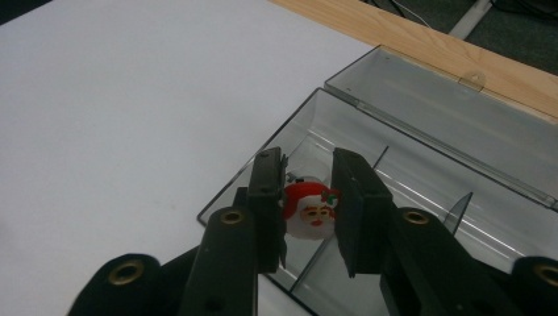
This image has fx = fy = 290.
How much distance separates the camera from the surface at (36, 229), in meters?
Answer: About 0.198 meters
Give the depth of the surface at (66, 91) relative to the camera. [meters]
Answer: About 0.266 meters
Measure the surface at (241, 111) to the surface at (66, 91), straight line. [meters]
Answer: About 0.168 meters
